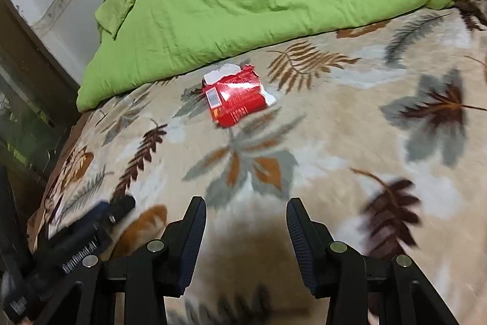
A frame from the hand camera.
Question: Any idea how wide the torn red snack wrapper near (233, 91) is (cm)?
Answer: About 8.2 cm

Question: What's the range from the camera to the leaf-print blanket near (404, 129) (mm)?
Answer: About 202 mm

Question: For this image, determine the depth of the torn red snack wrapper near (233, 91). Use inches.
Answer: About 12.5 in

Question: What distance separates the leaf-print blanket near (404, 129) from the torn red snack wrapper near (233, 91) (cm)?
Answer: About 22.9 cm

